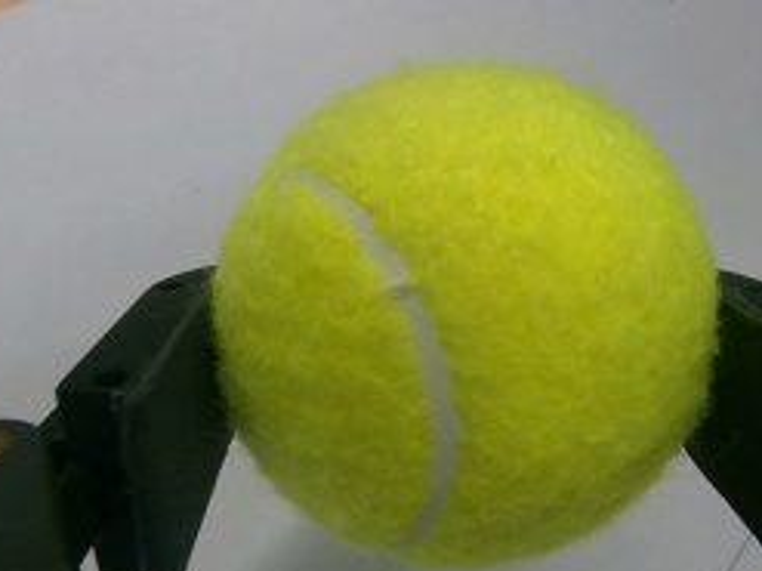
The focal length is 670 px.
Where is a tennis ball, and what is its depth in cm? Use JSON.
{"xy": [467, 285], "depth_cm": 7.6}
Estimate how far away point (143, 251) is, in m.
0.193
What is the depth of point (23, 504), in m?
0.065
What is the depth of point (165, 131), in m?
0.218
